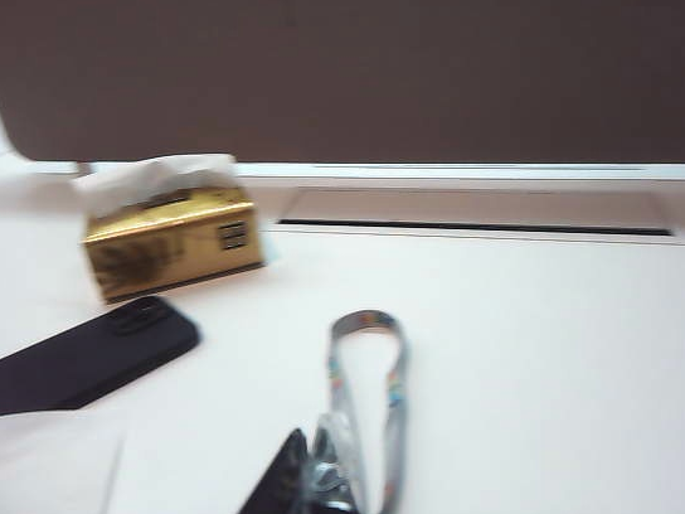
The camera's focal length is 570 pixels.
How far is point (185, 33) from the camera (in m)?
0.646
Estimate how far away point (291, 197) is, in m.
0.656
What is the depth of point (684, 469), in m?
0.288
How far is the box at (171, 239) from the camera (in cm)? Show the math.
Actual size ≈ 7.6 cm
Endpoints: (161, 196), (182, 282)
Size in pixels = √((182 − 161)² + (282 − 196)²) = 89 px
Distance from the camera = focal length × actual size ÷ size in pixels = 570 × 7.6 ÷ 89 = 48.7 cm
